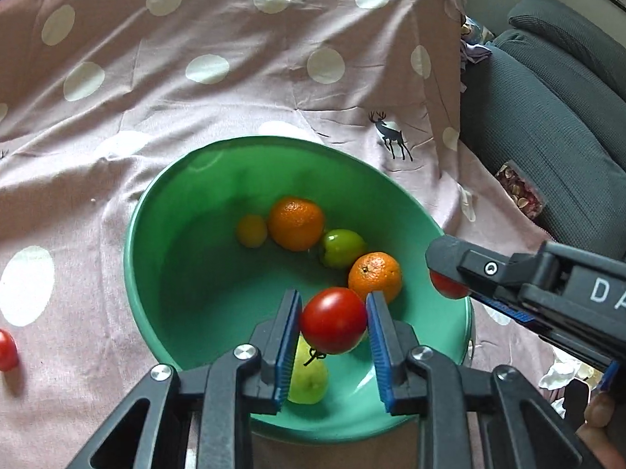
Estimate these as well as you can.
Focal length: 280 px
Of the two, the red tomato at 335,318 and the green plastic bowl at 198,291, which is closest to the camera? Should be the red tomato.
